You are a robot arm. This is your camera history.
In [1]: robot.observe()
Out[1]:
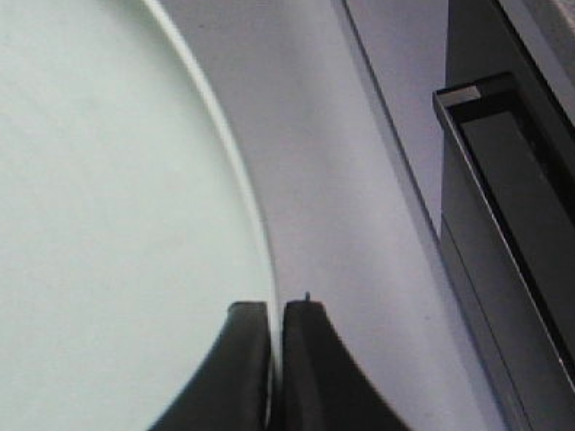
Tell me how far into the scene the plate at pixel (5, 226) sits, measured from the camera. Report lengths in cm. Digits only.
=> 15.5
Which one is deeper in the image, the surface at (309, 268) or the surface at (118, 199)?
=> surface at (309, 268)
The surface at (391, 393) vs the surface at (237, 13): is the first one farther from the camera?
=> no
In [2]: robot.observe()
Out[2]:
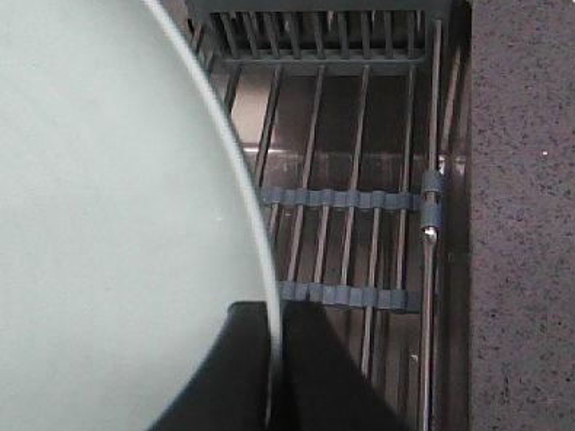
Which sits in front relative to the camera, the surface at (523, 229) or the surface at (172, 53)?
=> surface at (172, 53)
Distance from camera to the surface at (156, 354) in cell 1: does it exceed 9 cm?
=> yes
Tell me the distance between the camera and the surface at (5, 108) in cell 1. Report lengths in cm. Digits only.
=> 15.0
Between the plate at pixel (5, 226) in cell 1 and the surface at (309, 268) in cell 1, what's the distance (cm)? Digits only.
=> 113.0
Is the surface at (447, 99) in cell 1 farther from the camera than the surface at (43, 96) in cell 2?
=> yes
